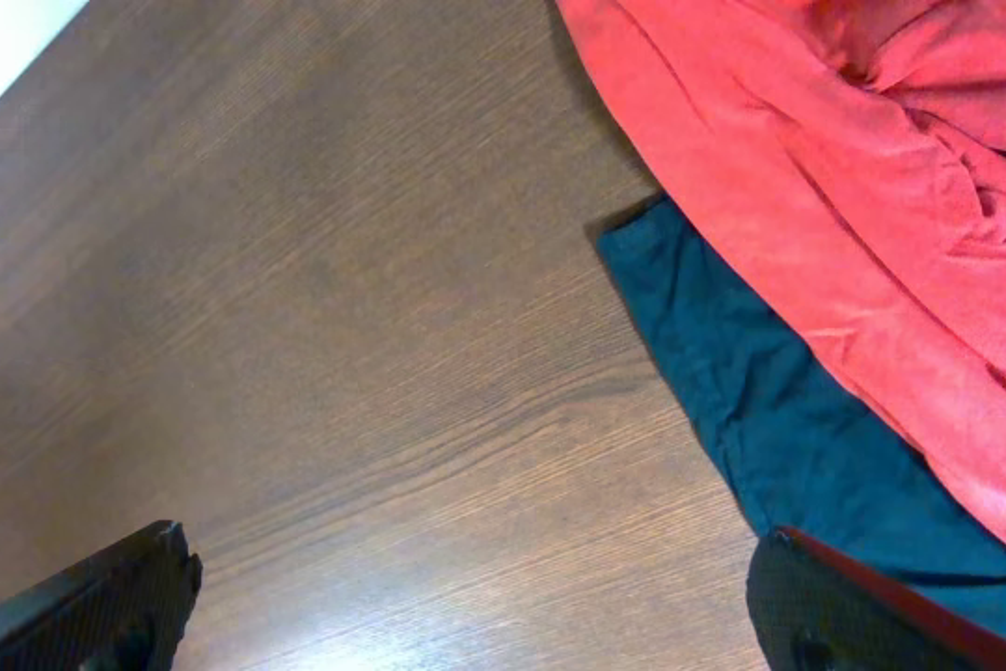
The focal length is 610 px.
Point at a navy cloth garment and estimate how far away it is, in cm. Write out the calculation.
Location: (826, 476)
Edges: (753, 525), (871, 411)
Size in the image = sqrt((871 - 753)**2 + (525 - 411)**2) = 164 px
Real size ~ 8.6 cm
Depth = focal length * real size / size in the image = 610 * 8.6 / 164 = 32.0 cm
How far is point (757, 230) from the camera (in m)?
0.295
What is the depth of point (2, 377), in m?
0.507
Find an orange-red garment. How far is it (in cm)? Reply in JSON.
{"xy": [846, 127], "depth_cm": 26.4}
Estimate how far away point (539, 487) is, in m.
0.373
